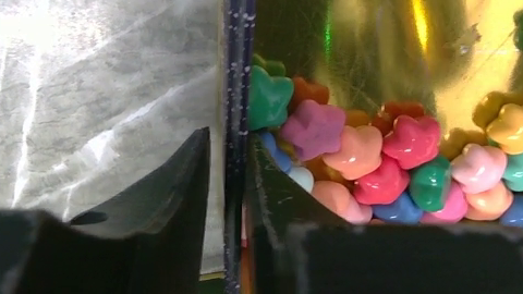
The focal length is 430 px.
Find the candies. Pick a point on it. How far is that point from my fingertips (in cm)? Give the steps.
Where the fingertips would meet: pixel (226, 140), depth: about 14.9 cm
Candies: pixel (409, 142), depth: about 16.6 cm
Forward = object depth - fingertip depth = 16.6 - 14.9 = 1.7 cm
Right of the fingertips: about 7.1 cm
Down from the fingertips: about 0.3 cm
Distance = sqrt(forward^2 + right^2 + down^2) = sqrt(1.7^2 + 7.1^2 + 0.3^2) = 7.3 cm
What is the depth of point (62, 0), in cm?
13.7
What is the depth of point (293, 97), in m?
0.16
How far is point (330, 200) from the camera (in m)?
0.09
